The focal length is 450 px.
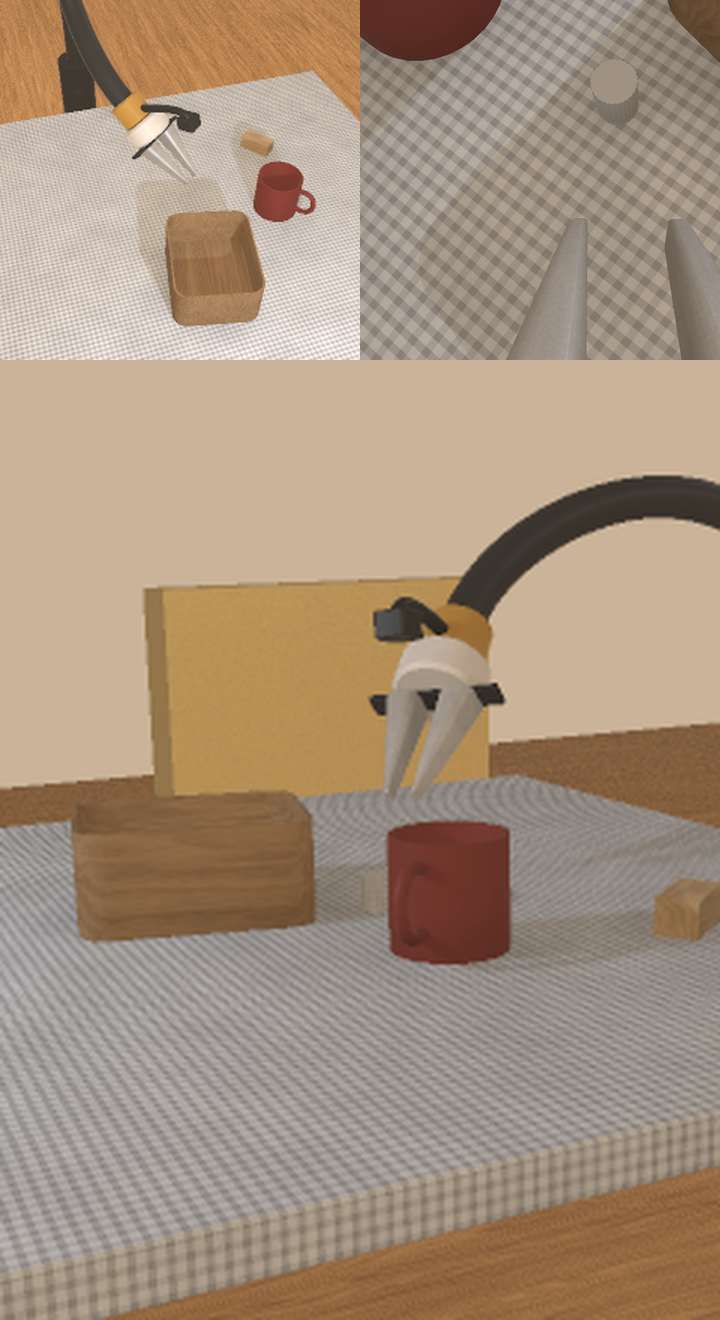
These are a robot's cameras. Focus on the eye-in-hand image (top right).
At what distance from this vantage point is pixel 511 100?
0.729 feet

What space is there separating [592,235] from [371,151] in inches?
4.63

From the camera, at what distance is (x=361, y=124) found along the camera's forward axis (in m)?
0.238

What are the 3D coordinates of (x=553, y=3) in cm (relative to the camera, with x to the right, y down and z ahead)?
(0.7, -8.8, 22.7)

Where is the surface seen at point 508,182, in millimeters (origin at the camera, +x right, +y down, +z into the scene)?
(-14, 1, 215)

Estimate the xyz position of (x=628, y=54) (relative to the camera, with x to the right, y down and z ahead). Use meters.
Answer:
(0.042, -0.060, 0.213)

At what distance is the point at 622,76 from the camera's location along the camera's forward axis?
182mm

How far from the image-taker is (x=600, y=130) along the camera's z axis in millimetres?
210

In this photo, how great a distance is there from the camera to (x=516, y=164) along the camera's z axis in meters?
0.216

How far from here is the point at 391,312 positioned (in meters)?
0.216

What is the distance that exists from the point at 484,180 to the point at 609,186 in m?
0.059

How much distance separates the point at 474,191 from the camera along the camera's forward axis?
8.58 inches

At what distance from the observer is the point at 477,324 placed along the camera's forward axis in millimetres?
206

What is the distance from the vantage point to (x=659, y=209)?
197 mm
